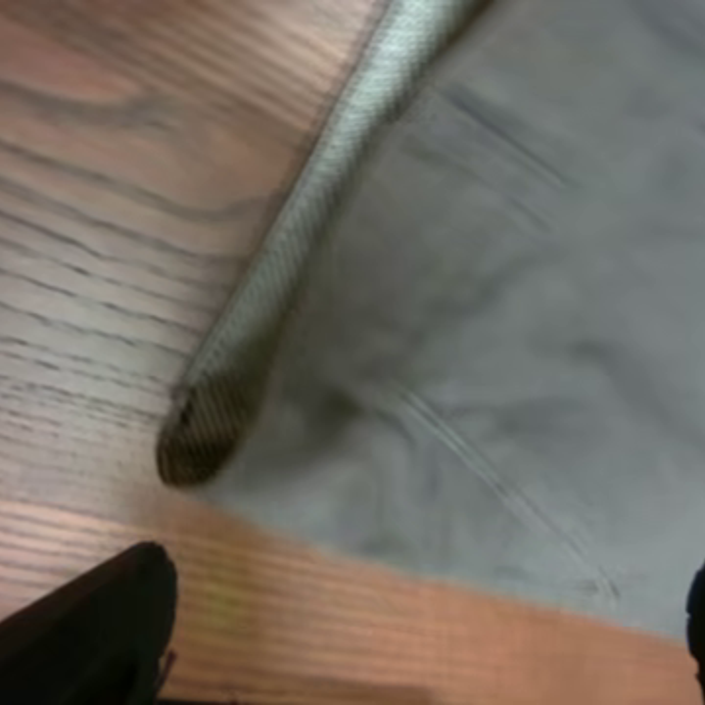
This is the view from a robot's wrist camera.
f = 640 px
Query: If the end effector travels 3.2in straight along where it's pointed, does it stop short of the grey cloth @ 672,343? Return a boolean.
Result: True
